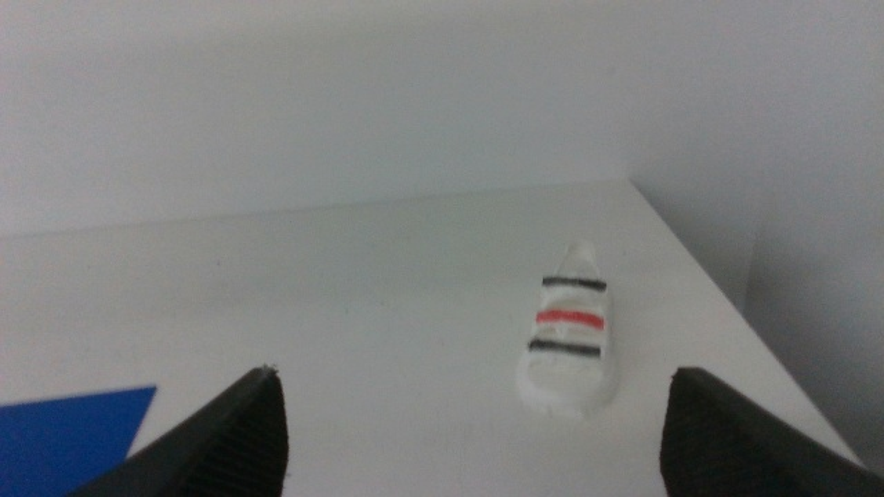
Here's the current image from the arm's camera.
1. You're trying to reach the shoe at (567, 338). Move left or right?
Right.
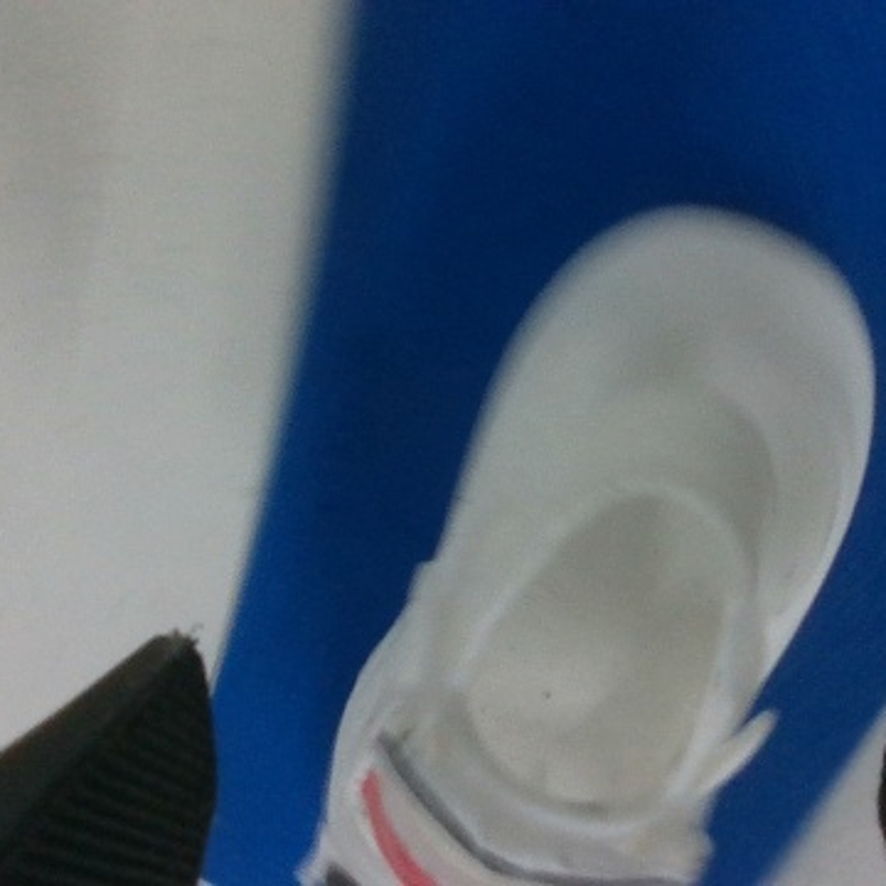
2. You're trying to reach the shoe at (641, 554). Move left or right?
Right.
